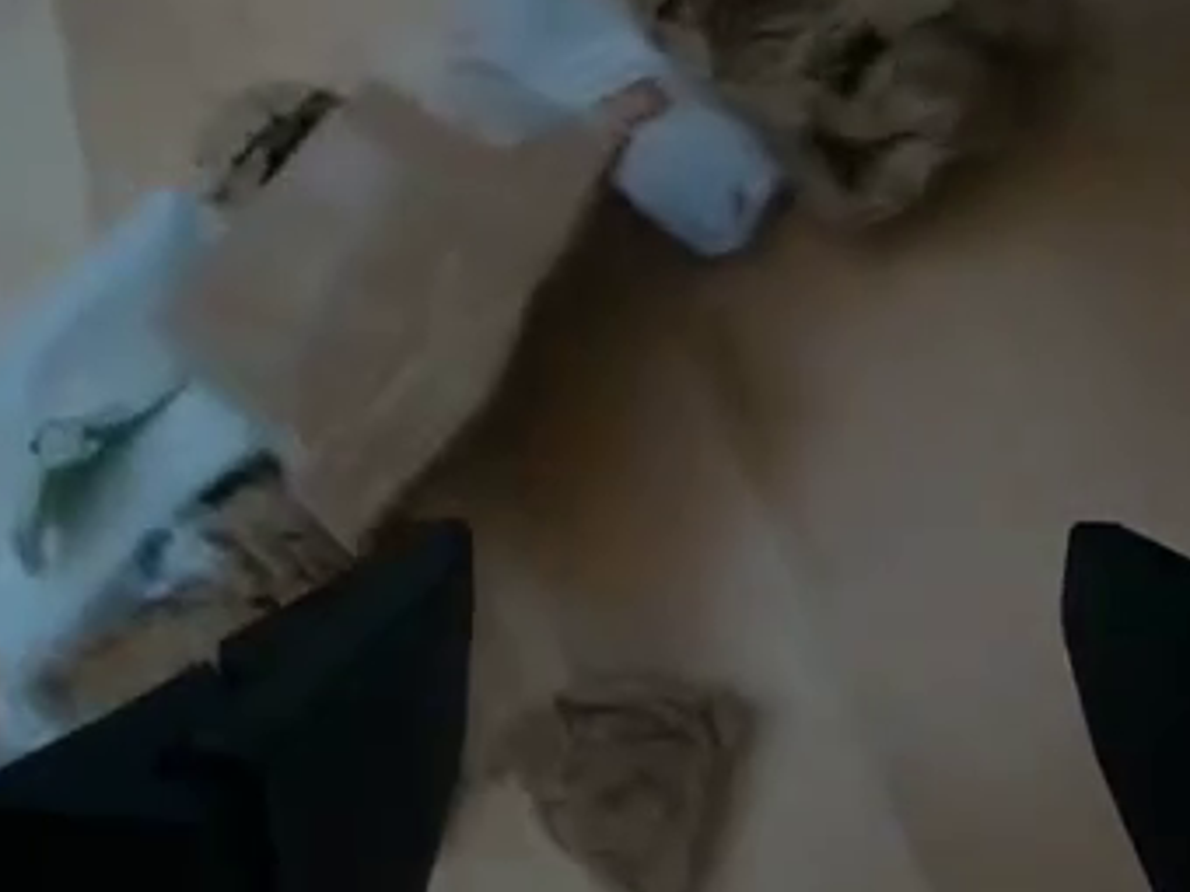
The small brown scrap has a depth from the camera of 18 cm.
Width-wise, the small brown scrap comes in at 4 cm.
